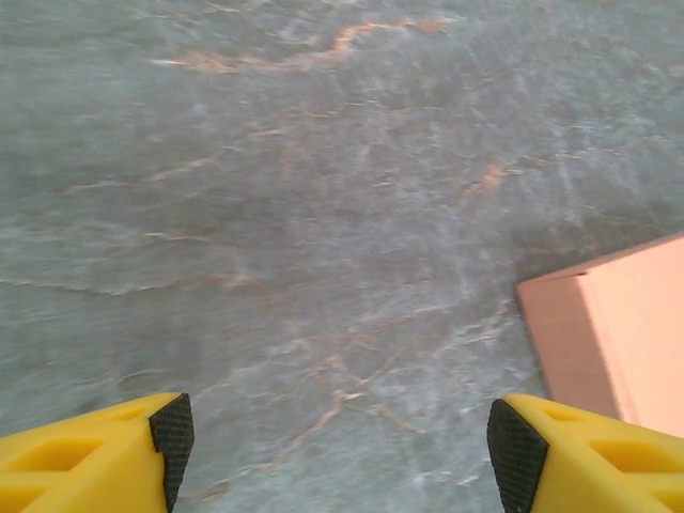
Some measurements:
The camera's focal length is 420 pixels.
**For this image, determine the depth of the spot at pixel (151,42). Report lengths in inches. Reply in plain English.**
Roughly 7 inches.

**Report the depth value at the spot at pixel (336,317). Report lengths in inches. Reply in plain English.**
It's roughly 7 inches from the lens.

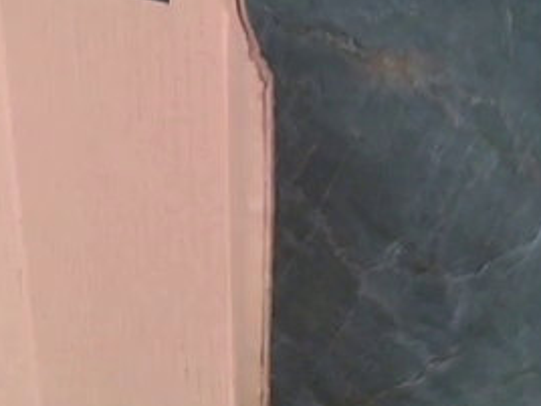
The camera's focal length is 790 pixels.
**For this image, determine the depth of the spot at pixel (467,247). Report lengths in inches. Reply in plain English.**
Roughly 9 inches.

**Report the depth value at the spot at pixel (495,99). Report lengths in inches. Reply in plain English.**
It's roughly 9 inches from the lens.

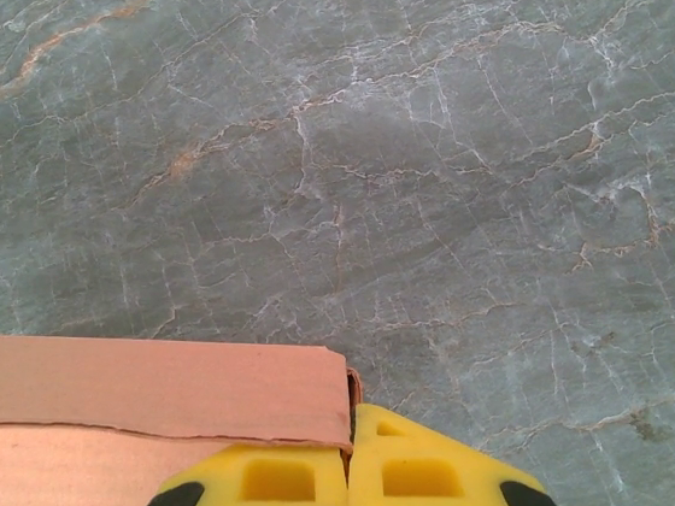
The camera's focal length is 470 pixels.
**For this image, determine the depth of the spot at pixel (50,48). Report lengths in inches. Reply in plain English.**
Roughly 10 inches.

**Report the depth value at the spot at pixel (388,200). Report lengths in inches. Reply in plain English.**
It's roughly 9 inches from the lens.

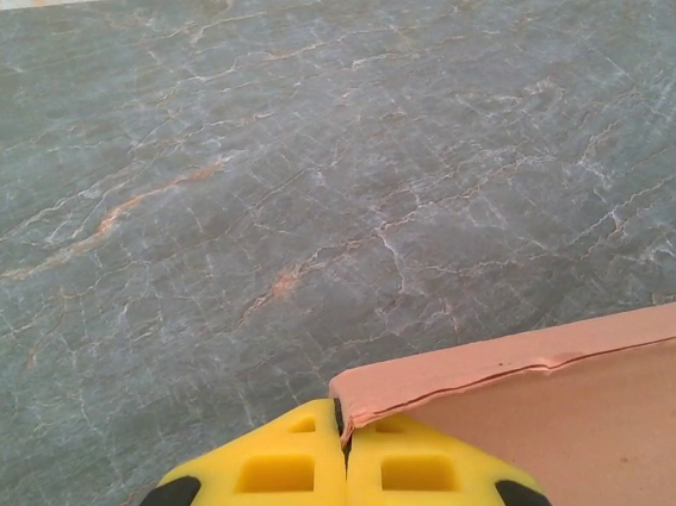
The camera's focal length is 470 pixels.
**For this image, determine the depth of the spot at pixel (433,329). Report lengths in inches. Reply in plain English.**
Roughly 9 inches.

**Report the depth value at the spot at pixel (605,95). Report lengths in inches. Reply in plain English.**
It's roughly 14 inches from the lens.

